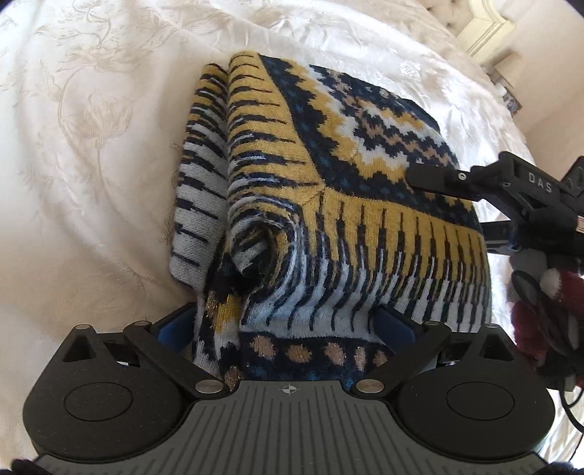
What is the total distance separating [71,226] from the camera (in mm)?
106

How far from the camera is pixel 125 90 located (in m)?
0.14

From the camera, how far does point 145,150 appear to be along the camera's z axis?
0.14 meters

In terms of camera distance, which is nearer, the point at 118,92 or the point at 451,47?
the point at 118,92

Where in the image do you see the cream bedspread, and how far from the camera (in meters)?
(91, 146), 0.121 meters

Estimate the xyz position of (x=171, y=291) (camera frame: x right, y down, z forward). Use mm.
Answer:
(-56, 23, 121)

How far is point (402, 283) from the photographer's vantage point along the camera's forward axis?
0.433ft

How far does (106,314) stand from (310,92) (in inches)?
7.13

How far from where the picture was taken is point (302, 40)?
0.26 metres

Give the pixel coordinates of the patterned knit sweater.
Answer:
(329,205)

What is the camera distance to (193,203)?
5.30 inches

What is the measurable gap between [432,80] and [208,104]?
485 mm

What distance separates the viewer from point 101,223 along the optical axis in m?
0.11

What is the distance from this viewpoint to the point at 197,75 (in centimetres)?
17.2

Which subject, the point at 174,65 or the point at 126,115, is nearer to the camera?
the point at 126,115

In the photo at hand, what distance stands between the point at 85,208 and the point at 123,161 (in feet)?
0.12

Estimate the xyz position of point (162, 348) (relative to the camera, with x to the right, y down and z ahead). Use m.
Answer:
(-0.039, 0.033, 0.075)

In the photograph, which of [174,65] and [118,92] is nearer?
[118,92]
